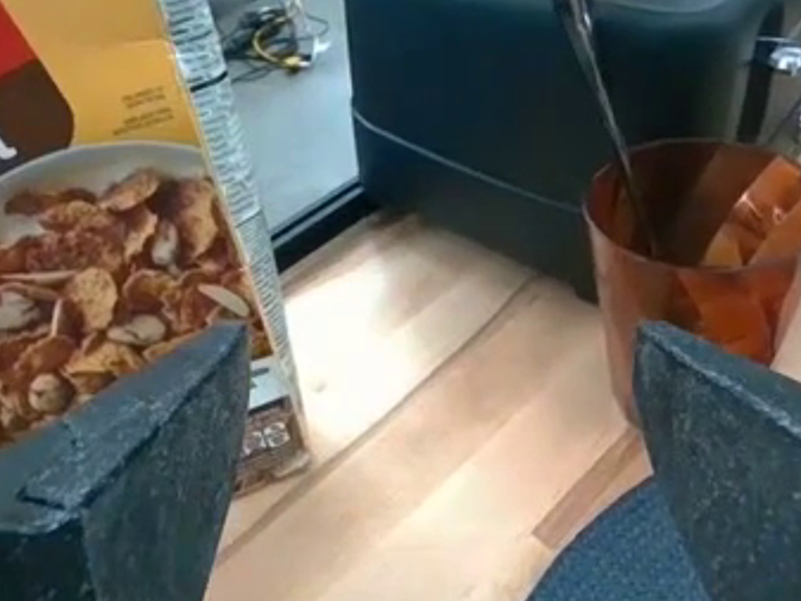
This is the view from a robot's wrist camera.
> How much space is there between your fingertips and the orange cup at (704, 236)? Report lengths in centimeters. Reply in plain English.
28.0 cm, roughly.
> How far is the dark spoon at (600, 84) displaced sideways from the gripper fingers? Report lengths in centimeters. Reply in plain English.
From here, 8.5 cm to the right.
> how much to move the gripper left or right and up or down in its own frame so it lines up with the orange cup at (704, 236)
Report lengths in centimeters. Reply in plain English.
Go 14.0 cm to the right and 7.2 cm down.
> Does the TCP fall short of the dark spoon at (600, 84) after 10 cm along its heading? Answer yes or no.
yes
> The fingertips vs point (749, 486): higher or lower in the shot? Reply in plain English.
The fingertips are higher in the shot.
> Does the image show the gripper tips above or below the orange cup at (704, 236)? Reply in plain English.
The gripper tips appear below the orange cup at (704, 236) in the image.
